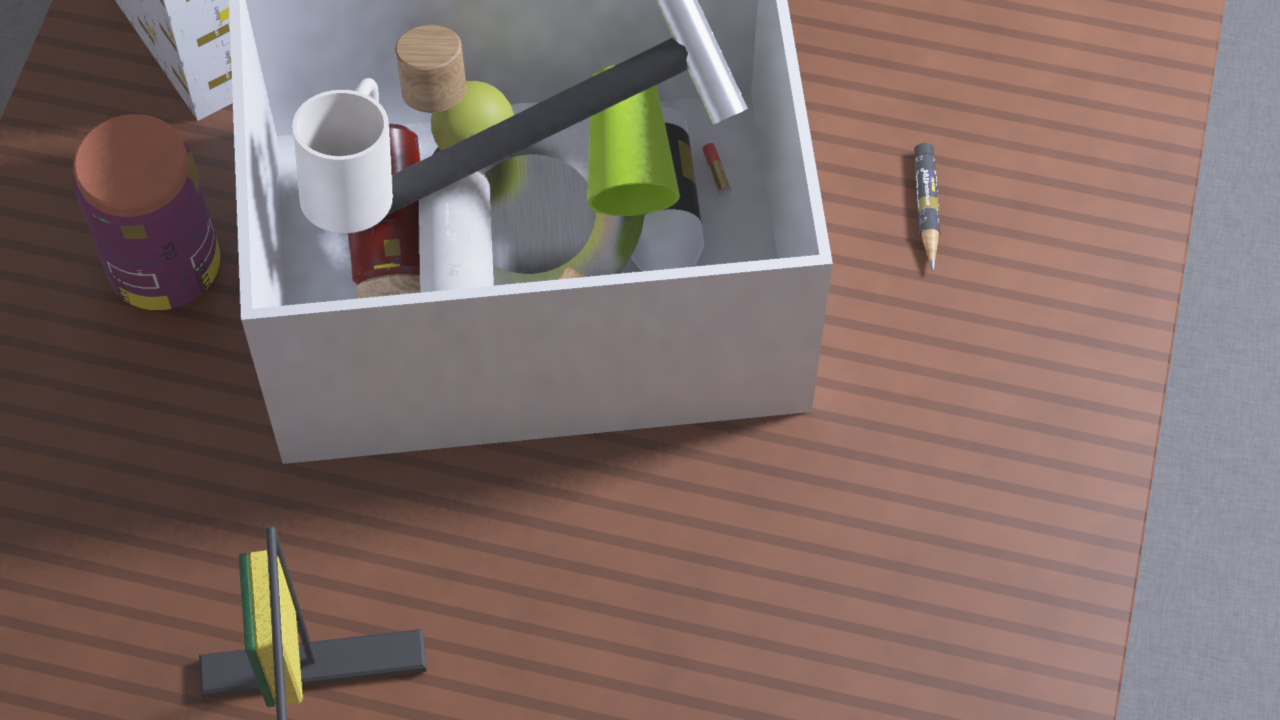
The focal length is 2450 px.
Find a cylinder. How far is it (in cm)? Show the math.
Pixel: (431, 68)
Opposite edges: (424, 26), (437, 111)
Apparent span = √((437 - 424)² + (111 - 26)²) = 86 px
Physical span ≈ 6.4 cm
Distance = focal length · physical span / apparent span = 2450 · 6.4 / 86 = 182.3 cm
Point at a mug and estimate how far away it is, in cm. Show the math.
Pixel: (343, 180)
Opposite edges: (337, 90), (351, 232)
Apparent span = √((351 - 337)² + (232 - 90)²) = 143 px
Physical span ≈ 10.2 cm
Distance = focal length · physical span / apparent span = 2450 · 10.2 / 143 = 174.8 cm
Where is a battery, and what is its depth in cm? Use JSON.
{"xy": [716, 168], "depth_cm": 194.2}
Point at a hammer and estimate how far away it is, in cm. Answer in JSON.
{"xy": [585, 102], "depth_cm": 173.2}
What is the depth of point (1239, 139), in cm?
297.6
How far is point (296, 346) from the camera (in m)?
1.679
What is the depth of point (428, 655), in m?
1.760
